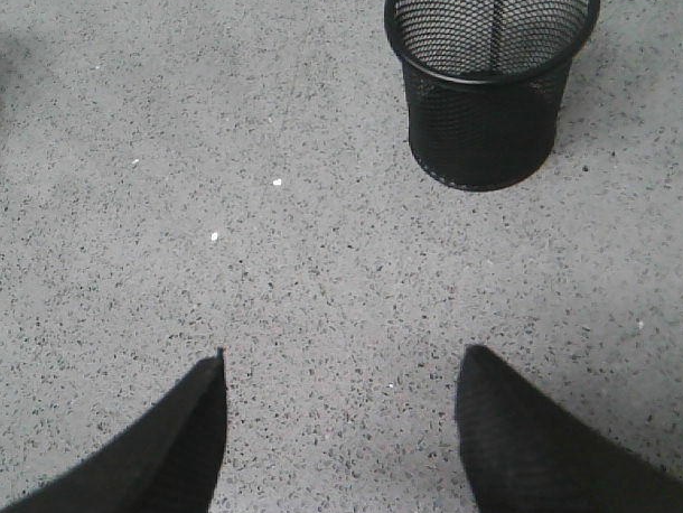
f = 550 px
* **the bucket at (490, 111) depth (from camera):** 24.0 centimetres
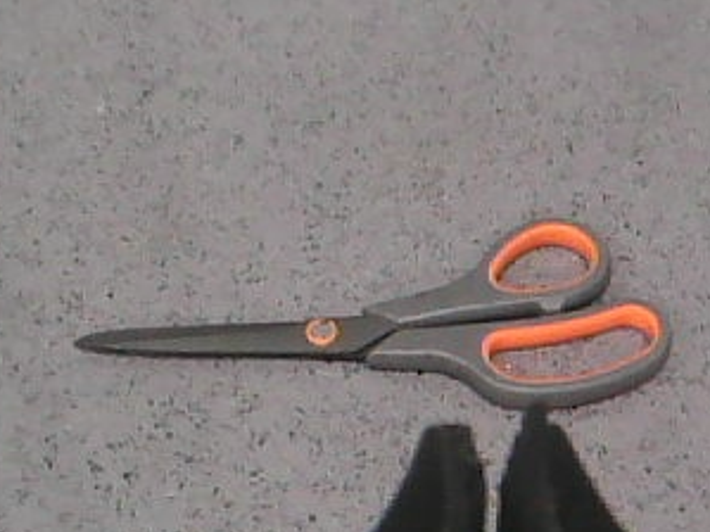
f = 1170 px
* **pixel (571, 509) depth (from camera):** 9.4 centimetres
